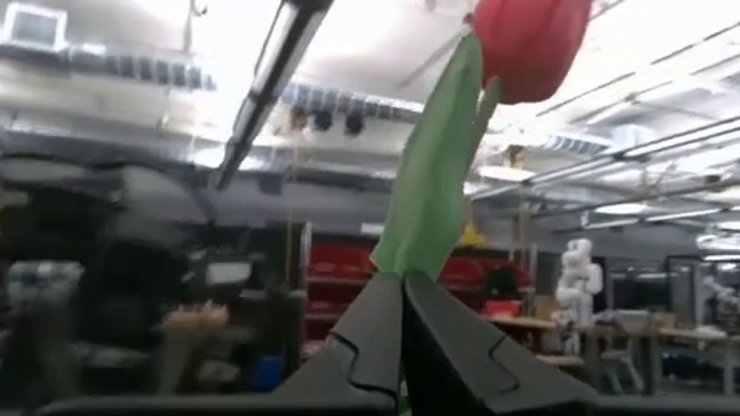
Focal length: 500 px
So how far away from us is the spot at pixel column 90, row 0 in this picture?
A: 1263 cm B: 336 cm C: 651 cm D: 173 cm
B
How far does the camera sit from the spot at pixel column 361, row 115?
A: 138 cm B: 254 cm C: 856 cm D: 466 cm
D
The spot at pixel column 361, row 115 to the spot at pixel column 75, row 322, how far?
A: 231 cm B: 447 cm
B
How much further away from here is the spot at pixel column 319, row 282 than the spot at pixel column 42, row 330?
A: 238 cm B: 393 cm
B
I'd like the distance from the camera to the spot at pixel column 733, row 85.
A: 254 cm B: 386 cm
B
What's the camera depth reading for the spot at pixel column 75, row 322?
A: 48 cm B: 17 cm C: 29 cm
C
What's the camera's distance to the spot at pixel column 599, row 177?
A: 518 cm B: 838 cm
A
